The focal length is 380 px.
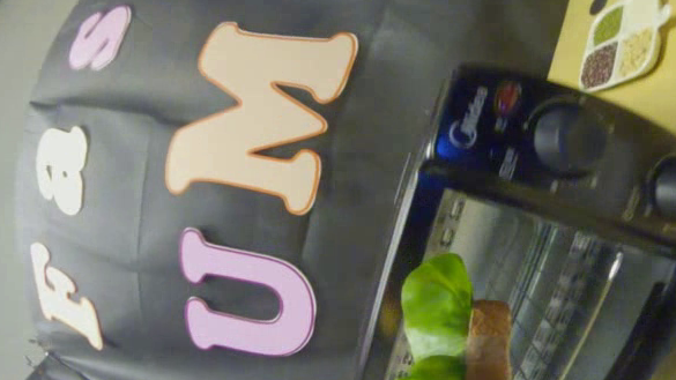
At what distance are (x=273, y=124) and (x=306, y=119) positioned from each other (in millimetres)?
60

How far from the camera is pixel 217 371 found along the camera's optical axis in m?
0.757

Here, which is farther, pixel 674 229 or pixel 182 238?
pixel 182 238

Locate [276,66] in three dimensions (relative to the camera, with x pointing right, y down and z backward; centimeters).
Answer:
(-12.3, -25.6, -65.0)

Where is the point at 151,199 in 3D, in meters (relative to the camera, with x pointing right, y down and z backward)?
(-0.392, -0.002, -0.725)

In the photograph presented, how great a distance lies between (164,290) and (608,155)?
0.840 meters

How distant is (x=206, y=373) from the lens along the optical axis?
2.506 ft

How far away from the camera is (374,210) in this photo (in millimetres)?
651

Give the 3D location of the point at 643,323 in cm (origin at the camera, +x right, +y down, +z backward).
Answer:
(15.7, 7.6, -13.8)

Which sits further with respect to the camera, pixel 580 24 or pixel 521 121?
pixel 580 24

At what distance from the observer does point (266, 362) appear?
0.730 m

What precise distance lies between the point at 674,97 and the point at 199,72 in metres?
0.735

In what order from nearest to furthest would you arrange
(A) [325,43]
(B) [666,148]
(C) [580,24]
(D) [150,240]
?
(B) [666,148] < (C) [580,24] < (A) [325,43] < (D) [150,240]

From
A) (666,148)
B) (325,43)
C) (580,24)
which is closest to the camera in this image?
(666,148)

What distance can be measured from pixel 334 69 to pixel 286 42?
4.62 inches

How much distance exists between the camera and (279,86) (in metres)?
0.652

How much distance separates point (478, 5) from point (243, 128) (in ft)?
1.564

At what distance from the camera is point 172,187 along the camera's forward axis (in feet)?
2.319

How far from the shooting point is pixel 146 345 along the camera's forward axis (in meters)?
0.793

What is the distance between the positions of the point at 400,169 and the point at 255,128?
26.9 cm

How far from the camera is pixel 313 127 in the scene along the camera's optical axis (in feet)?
2.131

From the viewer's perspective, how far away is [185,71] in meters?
0.683
